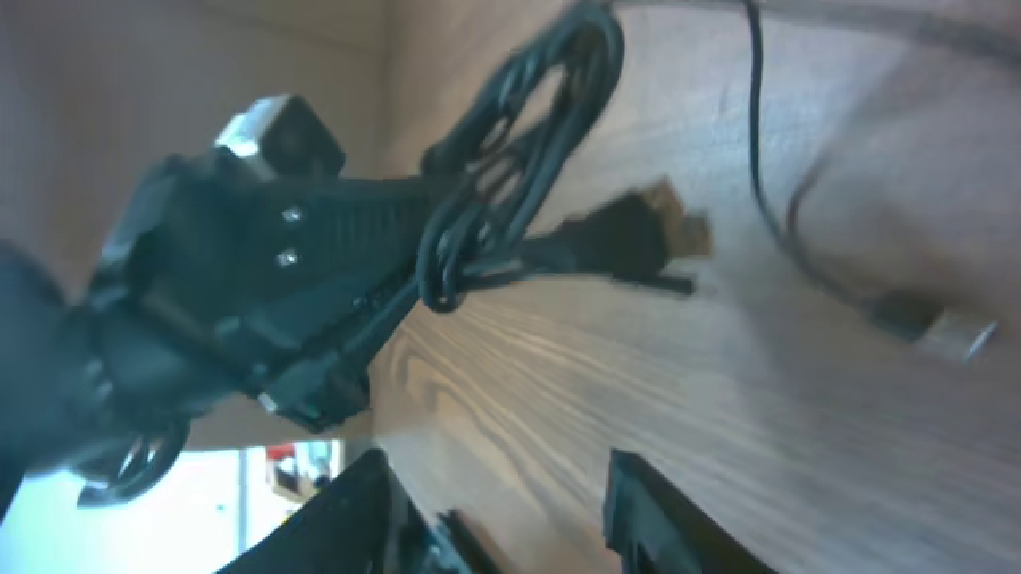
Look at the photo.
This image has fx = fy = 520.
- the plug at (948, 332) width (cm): 1.6
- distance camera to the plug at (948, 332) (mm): 166
